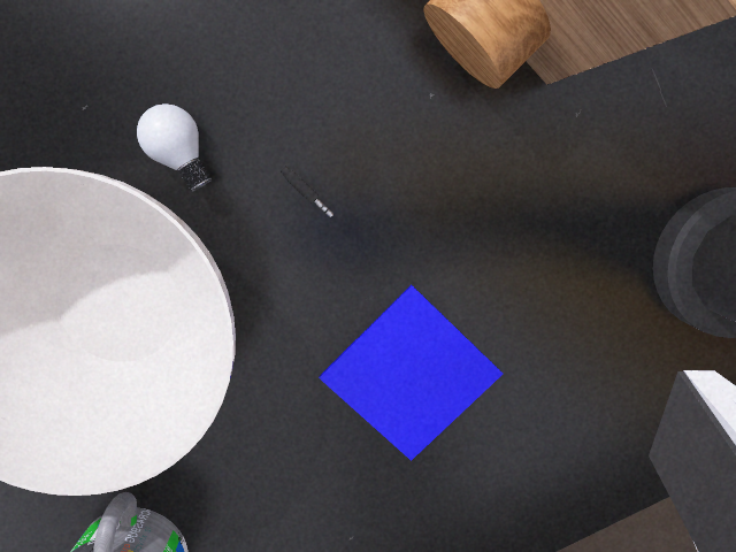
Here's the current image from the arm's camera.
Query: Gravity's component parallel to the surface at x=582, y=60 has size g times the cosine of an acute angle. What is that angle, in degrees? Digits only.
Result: 0
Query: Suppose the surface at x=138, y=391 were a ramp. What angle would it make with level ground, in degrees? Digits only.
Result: 45
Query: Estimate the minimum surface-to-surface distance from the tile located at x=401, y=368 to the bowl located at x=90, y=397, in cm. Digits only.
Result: 6.8
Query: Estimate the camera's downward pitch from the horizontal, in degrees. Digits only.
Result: 78
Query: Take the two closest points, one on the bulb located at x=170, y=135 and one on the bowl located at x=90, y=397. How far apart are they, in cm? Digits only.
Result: 2.2
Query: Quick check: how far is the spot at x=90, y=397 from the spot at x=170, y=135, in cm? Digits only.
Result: 16.4
